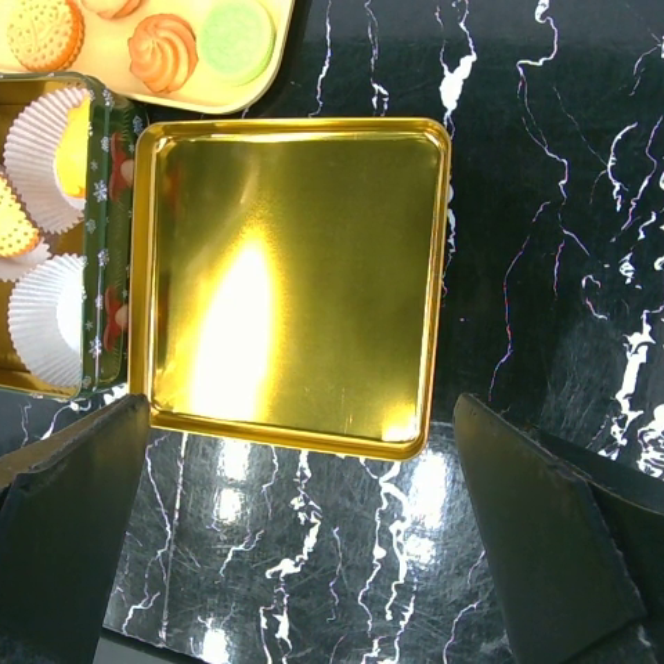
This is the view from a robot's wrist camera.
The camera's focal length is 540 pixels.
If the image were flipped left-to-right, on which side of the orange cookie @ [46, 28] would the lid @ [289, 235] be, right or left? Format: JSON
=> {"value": "left"}
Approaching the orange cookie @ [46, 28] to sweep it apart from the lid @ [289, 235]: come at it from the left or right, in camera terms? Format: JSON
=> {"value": "right"}
